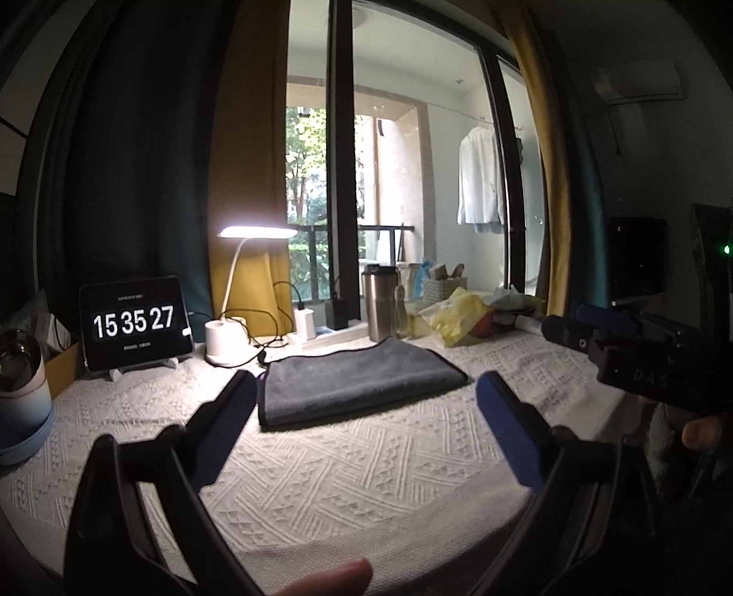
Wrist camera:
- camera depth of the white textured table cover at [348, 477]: 224 millimetres
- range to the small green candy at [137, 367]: No small green candy in this image
